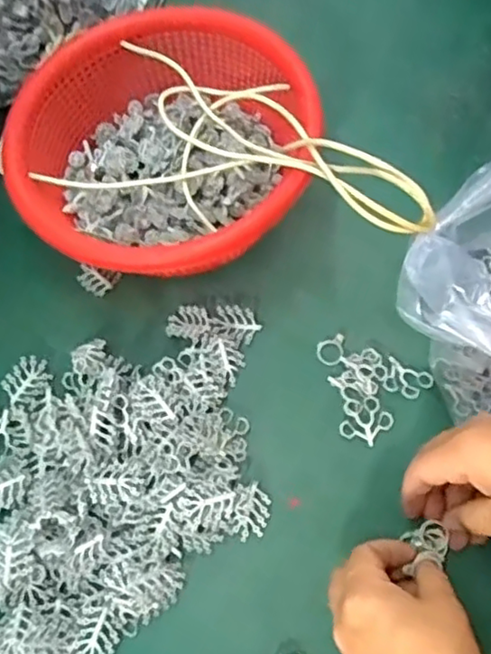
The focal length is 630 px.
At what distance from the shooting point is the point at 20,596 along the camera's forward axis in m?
0.41

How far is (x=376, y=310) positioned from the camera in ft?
1.53

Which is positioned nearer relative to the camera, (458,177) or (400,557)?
(400,557)

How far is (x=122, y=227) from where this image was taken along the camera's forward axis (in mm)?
486

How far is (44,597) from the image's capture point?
41.1 centimetres

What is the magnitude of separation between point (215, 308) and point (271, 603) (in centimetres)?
21.2

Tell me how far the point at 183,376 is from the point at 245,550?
126 millimetres

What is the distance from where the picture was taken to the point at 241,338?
0.48 m

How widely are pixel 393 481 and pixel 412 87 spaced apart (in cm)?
36.1

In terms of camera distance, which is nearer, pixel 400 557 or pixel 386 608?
pixel 386 608

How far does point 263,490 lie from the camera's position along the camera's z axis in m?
0.43

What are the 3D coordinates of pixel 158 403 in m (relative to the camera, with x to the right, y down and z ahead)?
(-0.060, 0.053, 0.436)

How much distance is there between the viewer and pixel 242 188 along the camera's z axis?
1.639ft

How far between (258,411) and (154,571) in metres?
0.13

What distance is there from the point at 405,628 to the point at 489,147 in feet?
1.28

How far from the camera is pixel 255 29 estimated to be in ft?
1.62

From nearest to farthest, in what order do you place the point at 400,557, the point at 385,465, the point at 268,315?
1. the point at 400,557
2. the point at 385,465
3. the point at 268,315

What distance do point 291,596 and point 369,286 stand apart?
22.4 centimetres

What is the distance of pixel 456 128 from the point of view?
0.54 m

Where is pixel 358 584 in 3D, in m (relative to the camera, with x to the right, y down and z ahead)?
(0.062, 0.140, 0.340)

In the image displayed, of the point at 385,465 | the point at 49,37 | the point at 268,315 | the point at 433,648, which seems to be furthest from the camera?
the point at 49,37

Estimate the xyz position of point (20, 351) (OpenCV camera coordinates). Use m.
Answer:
(-0.173, 0.019, 0.494)

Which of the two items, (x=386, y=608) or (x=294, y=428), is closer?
(x=386, y=608)
